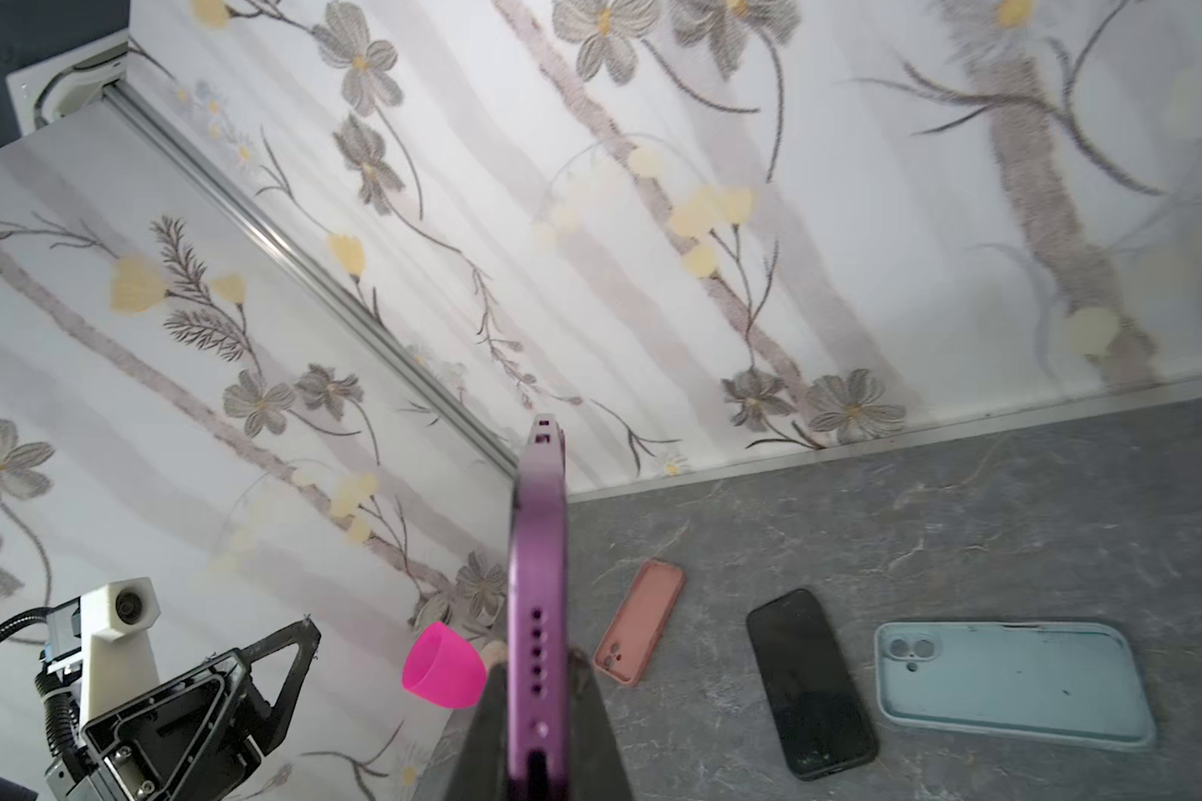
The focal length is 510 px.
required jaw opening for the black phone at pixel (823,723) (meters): 0.07
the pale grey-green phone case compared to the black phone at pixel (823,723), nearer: pale grey-green phone case
